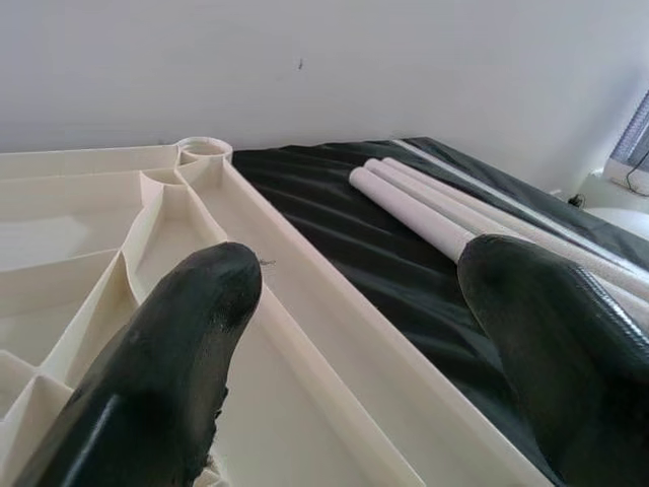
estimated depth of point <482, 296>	9.1 centimeters
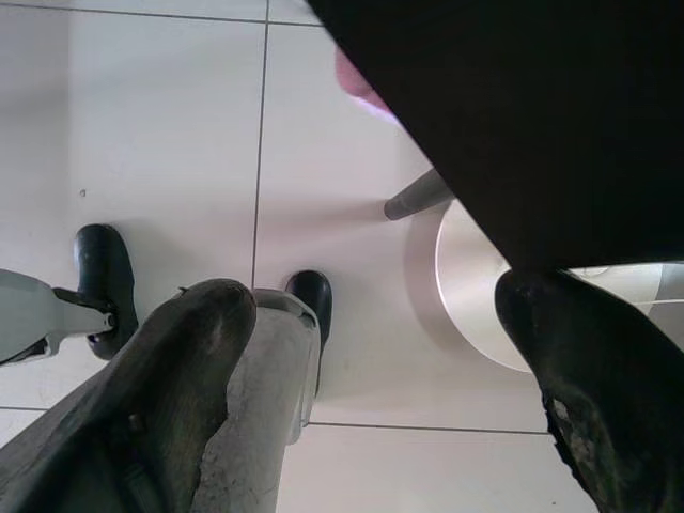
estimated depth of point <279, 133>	65.1 centimeters
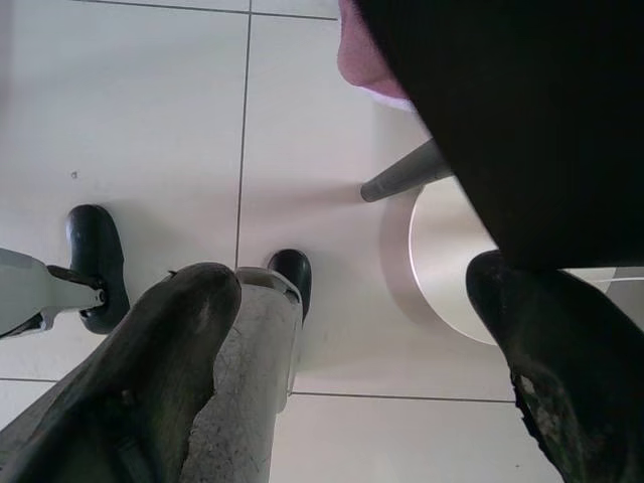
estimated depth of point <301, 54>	63.7 centimeters
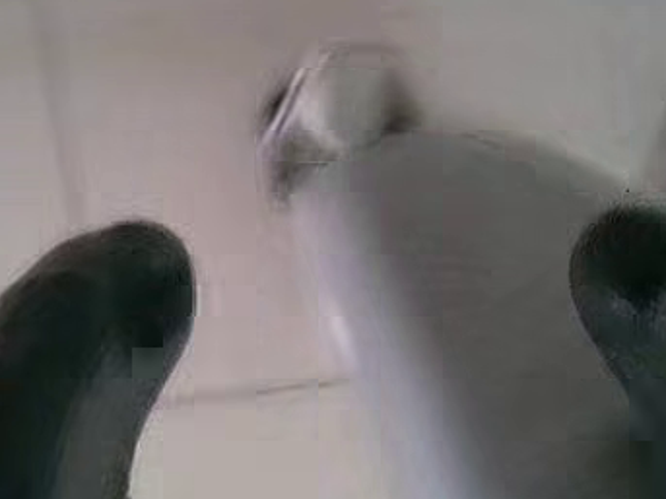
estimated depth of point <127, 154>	63.0 centimeters
